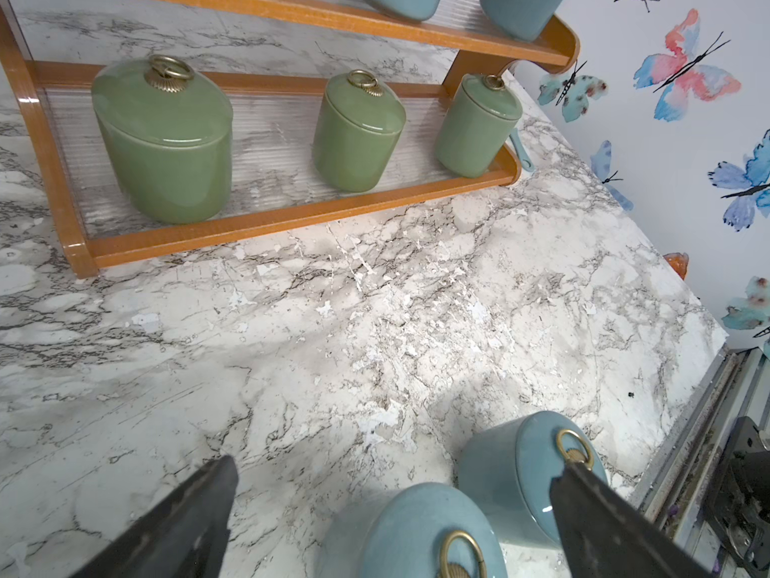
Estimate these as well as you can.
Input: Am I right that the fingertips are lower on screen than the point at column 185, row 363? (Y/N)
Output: Y
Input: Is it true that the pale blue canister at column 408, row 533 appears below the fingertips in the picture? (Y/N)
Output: Y
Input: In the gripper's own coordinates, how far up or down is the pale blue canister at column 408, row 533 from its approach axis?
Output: 3 in down
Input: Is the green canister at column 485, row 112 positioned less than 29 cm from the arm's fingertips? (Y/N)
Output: N
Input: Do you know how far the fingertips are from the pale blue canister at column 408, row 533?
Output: roughly 3 in
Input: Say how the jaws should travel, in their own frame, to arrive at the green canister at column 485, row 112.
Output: 4 in right; 3 in up; 14 in forward
